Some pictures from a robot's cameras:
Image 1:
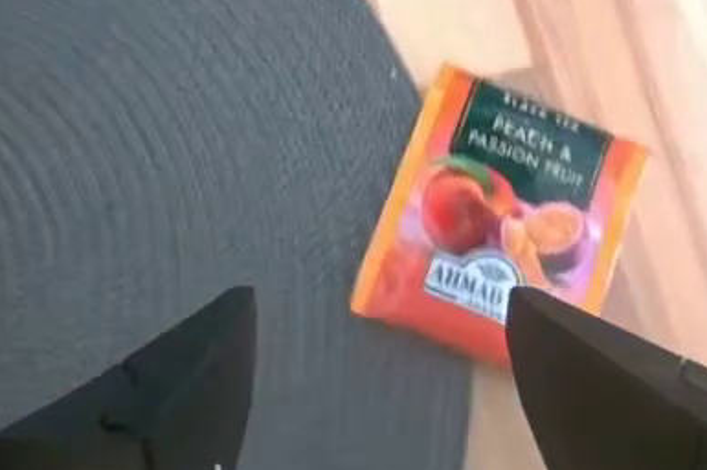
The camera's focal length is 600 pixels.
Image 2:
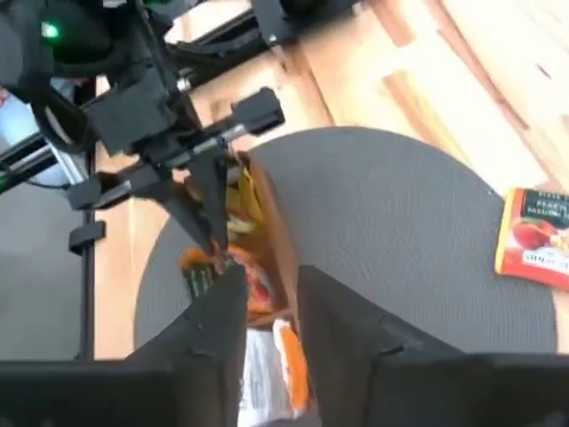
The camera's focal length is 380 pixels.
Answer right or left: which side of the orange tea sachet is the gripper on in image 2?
left
